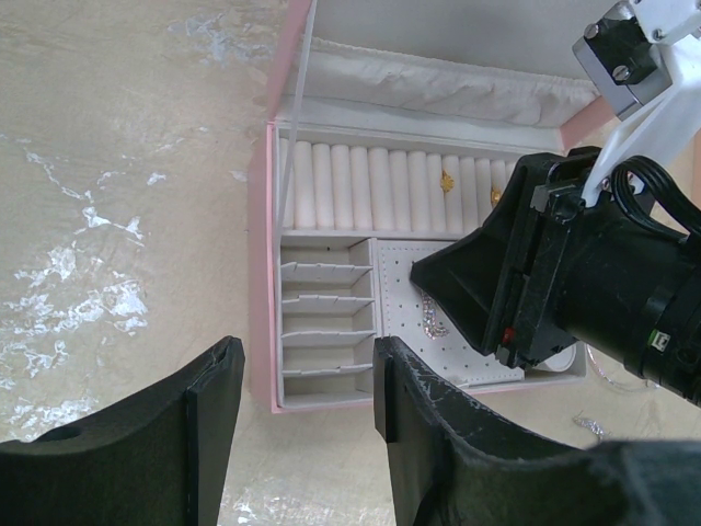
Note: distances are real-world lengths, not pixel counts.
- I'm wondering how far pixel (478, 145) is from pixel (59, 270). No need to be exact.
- 0.29 m
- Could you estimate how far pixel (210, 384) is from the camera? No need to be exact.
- 0.10 m
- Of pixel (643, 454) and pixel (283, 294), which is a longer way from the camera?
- pixel (283, 294)
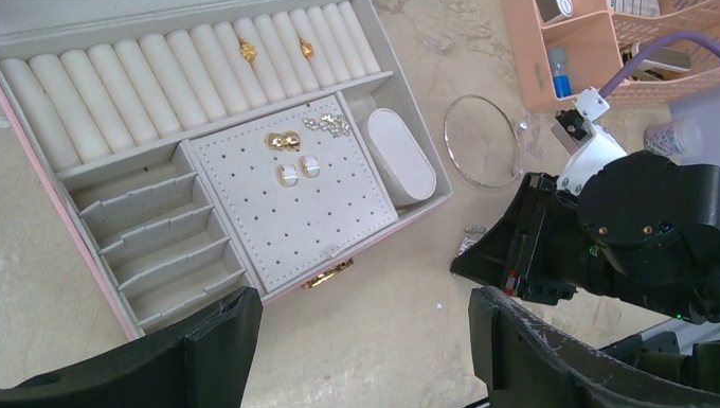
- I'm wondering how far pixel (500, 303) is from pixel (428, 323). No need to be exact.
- 0.30 m
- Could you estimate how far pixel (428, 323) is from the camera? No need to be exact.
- 0.41 m
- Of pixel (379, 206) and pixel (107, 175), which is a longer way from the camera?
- pixel (379, 206)
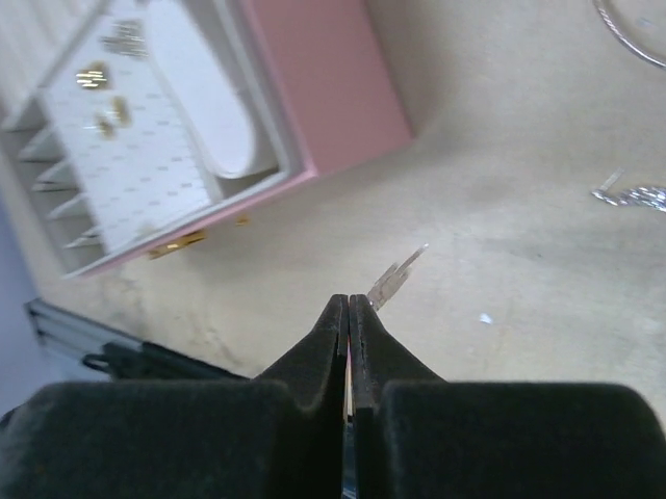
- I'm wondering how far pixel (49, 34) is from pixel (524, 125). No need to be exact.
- 0.24 m
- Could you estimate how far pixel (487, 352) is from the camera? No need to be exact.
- 0.23 m
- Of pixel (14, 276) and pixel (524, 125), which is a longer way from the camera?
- pixel (14, 276)
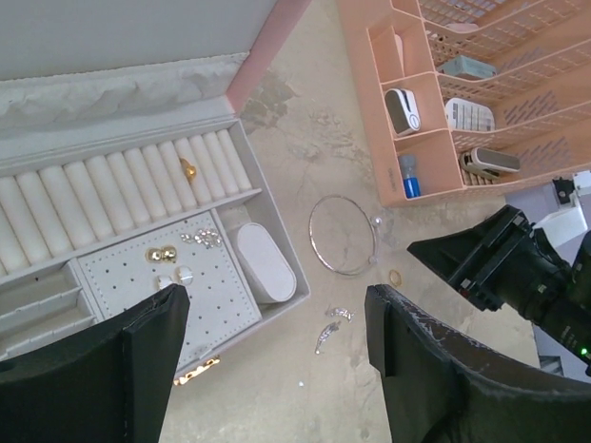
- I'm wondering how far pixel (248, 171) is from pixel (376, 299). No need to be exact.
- 0.24 m
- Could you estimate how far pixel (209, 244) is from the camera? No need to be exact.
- 0.32 m
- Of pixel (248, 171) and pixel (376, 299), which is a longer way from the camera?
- pixel (248, 171)
